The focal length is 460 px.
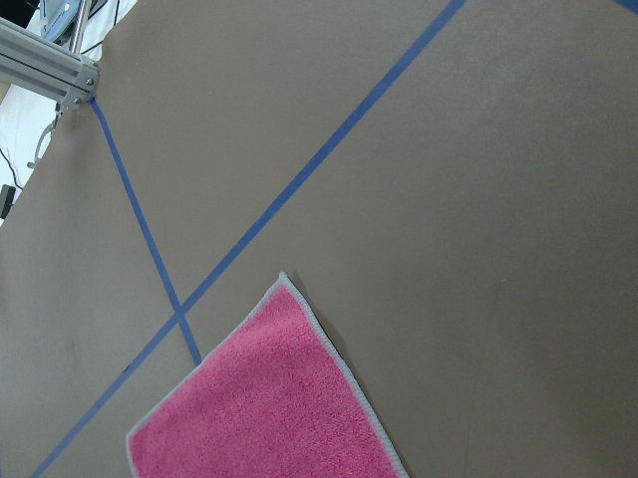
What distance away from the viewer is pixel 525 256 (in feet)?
0.849

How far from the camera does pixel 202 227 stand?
433 millimetres

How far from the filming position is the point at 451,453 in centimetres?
26.4

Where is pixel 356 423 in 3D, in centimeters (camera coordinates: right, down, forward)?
(2.4, 12.1, 29.9)

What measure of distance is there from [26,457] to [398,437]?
1.676 ft

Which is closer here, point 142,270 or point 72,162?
point 142,270

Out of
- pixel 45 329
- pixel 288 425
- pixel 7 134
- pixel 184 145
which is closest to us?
pixel 288 425

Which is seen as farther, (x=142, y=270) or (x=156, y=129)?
(x=156, y=129)

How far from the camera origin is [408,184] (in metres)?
0.311

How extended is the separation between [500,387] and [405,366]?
0.191 ft

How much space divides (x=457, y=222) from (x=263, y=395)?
0.193 m

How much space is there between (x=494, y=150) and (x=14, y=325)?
667 mm

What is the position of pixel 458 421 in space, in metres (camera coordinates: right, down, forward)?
(0.080, 0.106, 0.265)

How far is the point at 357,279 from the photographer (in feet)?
1.057

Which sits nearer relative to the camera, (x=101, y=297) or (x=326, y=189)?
(x=326, y=189)

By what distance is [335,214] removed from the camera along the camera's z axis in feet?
1.126

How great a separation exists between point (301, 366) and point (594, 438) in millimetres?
183

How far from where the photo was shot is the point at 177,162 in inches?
18.72

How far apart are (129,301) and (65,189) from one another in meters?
0.236

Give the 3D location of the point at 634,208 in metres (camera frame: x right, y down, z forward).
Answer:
(0.160, -0.015, 0.232)

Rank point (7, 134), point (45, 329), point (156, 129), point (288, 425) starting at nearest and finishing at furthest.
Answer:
point (288, 425) → point (156, 129) → point (45, 329) → point (7, 134)

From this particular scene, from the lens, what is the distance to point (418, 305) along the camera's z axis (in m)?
0.292

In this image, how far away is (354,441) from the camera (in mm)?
297
